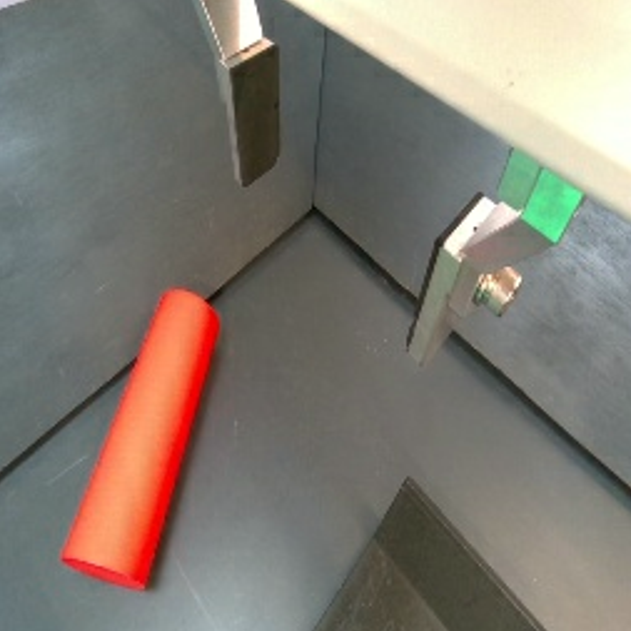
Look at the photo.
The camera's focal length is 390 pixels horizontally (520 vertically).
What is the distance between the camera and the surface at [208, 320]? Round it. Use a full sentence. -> In camera coordinates, the surface at [208, 320] has a depth of 30 centimetres.
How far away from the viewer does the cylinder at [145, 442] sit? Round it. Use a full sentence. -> The distance from the camera to the cylinder at [145, 442] is 25 centimetres.
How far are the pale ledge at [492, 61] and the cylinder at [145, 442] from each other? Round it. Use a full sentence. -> The actual distance between the pale ledge at [492, 61] and the cylinder at [145, 442] is close to 24 centimetres.
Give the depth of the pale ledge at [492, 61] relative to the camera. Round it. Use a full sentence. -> Relative to the camera, the pale ledge at [492, 61] sits at a depth of 7 centimetres.
